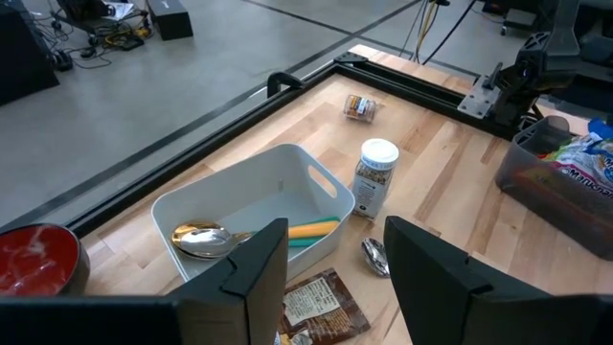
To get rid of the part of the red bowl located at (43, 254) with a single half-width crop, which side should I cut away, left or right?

left

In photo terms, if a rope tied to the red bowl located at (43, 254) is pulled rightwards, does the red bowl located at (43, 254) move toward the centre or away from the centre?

toward the centre

